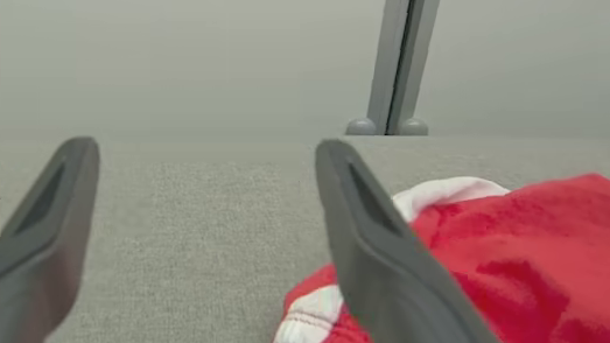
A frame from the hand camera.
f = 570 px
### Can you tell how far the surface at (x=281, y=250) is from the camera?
32.0 centimetres

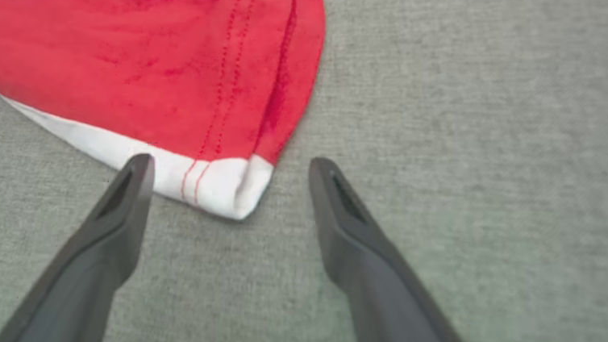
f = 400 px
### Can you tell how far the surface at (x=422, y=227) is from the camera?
10.6 centimetres

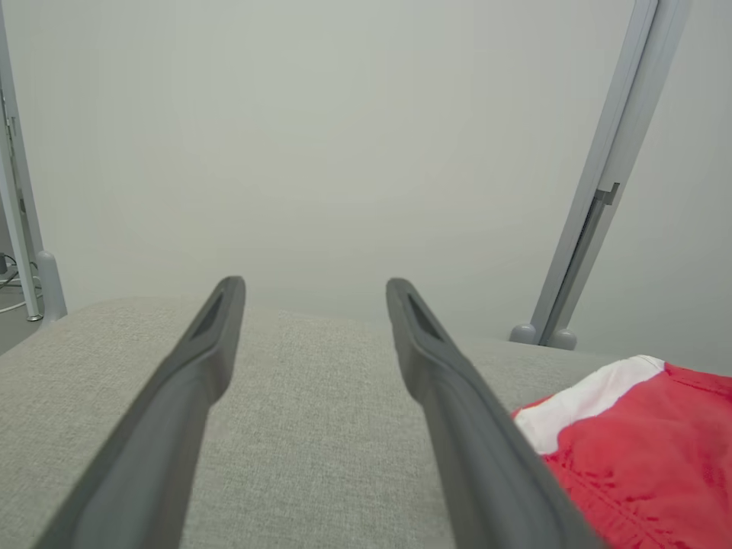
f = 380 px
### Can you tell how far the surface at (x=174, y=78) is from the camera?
57.6 centimetres

